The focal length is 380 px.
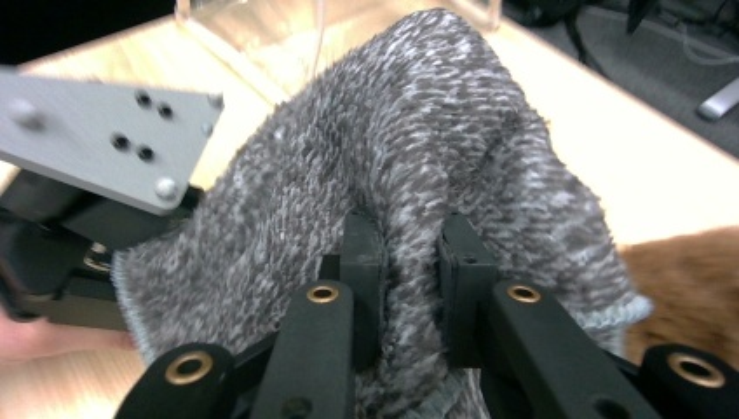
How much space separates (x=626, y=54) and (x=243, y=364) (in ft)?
6.080

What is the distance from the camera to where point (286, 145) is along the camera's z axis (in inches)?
4.64

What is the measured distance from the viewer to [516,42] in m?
0.382

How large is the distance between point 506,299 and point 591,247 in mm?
34

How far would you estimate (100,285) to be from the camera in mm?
125

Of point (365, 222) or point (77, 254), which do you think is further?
point (77, 254)

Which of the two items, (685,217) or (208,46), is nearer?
(685,217)

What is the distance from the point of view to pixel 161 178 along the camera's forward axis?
0.339 ft

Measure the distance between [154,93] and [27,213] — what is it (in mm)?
50

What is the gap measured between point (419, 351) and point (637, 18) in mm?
1815

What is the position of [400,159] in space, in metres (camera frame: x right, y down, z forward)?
(0.007, -0.012, 0.091)

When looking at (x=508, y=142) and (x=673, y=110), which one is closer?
(x=508, y=142)

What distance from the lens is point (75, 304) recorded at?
0.404ft

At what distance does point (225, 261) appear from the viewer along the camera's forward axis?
11.2cm

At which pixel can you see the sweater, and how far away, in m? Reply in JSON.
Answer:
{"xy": [419, 149], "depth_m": 0.091}

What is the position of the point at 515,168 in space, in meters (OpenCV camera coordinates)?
(0.037, -0.010, 0.095)

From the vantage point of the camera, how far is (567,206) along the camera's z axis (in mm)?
89

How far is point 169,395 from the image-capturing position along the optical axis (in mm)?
50
